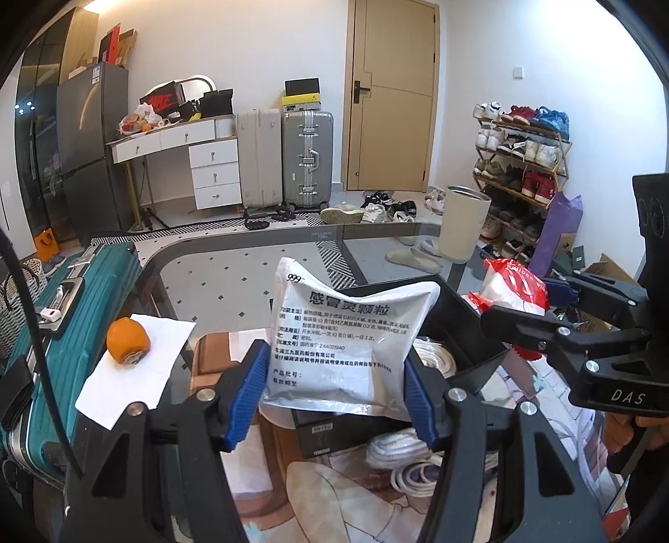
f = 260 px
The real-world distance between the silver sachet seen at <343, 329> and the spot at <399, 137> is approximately 246.9 centimetres.
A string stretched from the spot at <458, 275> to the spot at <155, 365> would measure 45.4 centimetres.
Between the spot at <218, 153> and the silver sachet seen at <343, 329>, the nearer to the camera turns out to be the silver sachet seen at <343, 329>.
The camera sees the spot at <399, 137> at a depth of 209.0 centimetres.
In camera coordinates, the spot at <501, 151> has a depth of 116.4 centimetres.
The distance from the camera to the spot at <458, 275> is 39.6 centimetres.
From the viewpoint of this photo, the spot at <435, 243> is 50.0 centimetres away.
